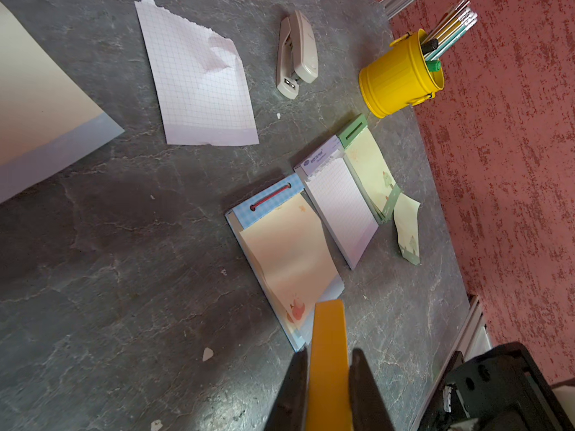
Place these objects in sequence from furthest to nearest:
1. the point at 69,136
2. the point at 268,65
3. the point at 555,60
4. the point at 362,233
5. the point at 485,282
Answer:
the point at 485,282, the point at 555,60, the point at 362,233, the point at 268,65, the point at 69,136

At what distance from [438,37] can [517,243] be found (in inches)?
18.51

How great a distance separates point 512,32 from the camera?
20.47 inches

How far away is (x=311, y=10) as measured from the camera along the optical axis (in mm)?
430

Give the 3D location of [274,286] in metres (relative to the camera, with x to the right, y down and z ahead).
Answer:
(-0.010, 0.062, 0.272)

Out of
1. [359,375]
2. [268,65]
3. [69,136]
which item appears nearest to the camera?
[359,375]

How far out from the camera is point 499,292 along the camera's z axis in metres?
0.629

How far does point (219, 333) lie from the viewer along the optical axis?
0.245 metres

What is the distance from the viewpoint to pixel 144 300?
0.217 m

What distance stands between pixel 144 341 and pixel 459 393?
20.8cm

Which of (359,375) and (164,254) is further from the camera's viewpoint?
(164,254)

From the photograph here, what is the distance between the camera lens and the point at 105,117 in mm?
223

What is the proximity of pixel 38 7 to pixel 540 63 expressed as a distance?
2.473ft

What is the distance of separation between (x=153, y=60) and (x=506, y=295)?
797 mm

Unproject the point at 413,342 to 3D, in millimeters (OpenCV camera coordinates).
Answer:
(203, 190, 433)

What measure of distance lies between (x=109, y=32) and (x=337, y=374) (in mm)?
279

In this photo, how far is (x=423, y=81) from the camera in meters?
0.414

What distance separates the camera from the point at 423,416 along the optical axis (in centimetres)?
41.0

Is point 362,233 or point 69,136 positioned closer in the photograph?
point 69,136

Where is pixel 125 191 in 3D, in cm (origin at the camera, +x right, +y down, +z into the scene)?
(-11.4, -1.7, 22.3)

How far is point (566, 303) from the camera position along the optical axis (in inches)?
21.13

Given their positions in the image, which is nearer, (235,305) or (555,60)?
(235,305)

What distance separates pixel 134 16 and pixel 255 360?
0.293 m
